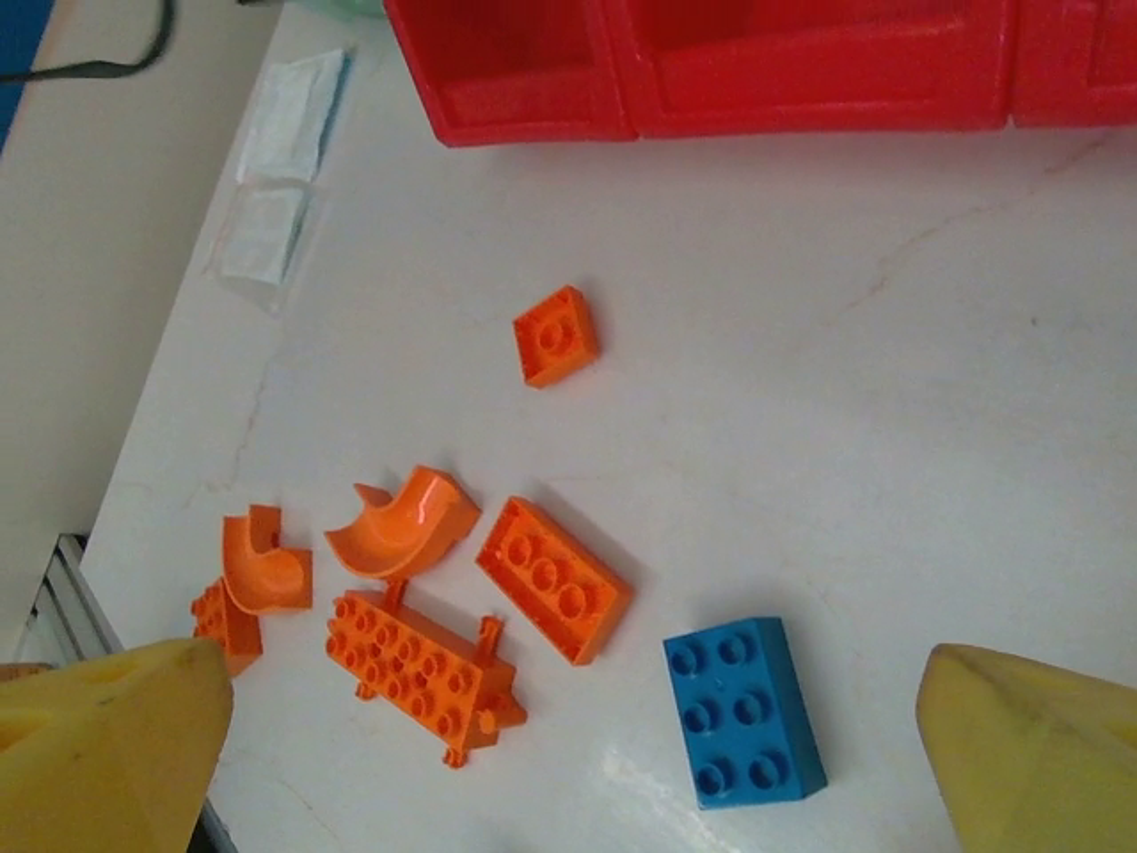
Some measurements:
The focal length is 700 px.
Question: Looking from the camera, should the label 'the small orange square lego located at (556, 334) is on the right of the blue six-stud lego located at (741, 711)' be rejected?
Answer: Yes.

Question: Which way should a wrist camera swing, right or left, to re-center its view from the blue six-stud lego located at (741, 711) to the small orange square lego located at (556, 334)?
Answer: Left.

Question: In a depth map coloured red for near and blue for far, would the small orange square lego located at (556, 334) be redder than the blue six-stud lego located at (741, 711)?
Answer: No.

Question: If the only one of the blue six-stud lego located at (741, 711) and the small orange square lego located at (556, 334) left unmoved is the one nearest the lens, is the small orange square lego located at (556, 334) left unmoved?
Answer: No.

Question: In pixel coordinates where y counts downward from the top row, which of the blue six-stud lego located at (741, 711) or the small orange square lego located at (556, 334) has the larger y value?
Answer: The blue six-stud lego.

